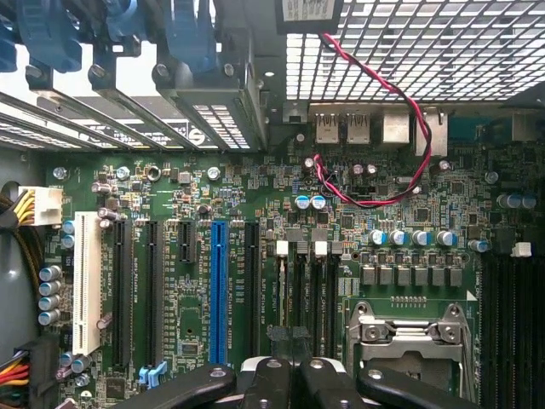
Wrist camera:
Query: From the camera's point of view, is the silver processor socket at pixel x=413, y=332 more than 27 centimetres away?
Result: no
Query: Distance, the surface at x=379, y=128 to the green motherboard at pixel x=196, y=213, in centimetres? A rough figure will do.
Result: 12 centimetres
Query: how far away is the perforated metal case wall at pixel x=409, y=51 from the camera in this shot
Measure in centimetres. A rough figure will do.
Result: 12 centimetres
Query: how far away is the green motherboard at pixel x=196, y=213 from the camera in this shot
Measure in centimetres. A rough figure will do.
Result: 21 centimetres
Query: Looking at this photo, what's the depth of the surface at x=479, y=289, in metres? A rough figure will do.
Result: 0.20 metres
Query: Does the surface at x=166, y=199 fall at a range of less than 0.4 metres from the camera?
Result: yes
